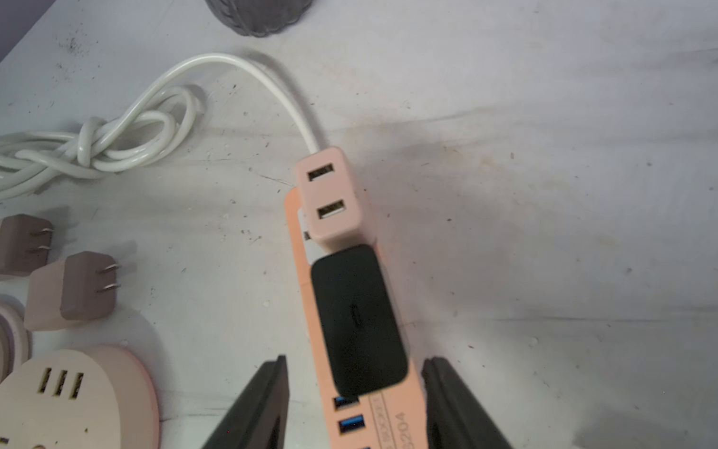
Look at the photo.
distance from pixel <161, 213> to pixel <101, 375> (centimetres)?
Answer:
Pixel <161, 213> and pixel <101, 375> sit about 10.6 centimetres from each other.
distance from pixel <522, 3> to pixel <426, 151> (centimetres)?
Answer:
Pixel <522, 3> and pixel <426, 151> sit about 14.2 centimetres from each other.
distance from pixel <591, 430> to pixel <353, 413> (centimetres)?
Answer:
Pixel <591, 430> and pixel <353, 413> sit about 12.0 centimetres from each other.
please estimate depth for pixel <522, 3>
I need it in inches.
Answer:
Measured from the camera, pixel <522, 3> is 9.5 inches away.
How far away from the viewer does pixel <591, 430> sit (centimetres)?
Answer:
The camera is separated from pixel <591, 430> by 17.3 centimetres.
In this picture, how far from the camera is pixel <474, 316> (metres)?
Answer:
From where the picture was taken, pixel <474, 316> is about 0.194 metres away.
